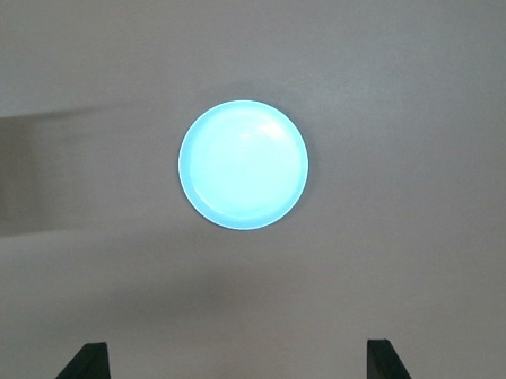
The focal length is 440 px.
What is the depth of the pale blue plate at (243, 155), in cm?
62.8
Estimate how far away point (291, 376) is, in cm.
66.5
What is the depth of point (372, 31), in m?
0.619
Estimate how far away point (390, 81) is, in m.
0.626
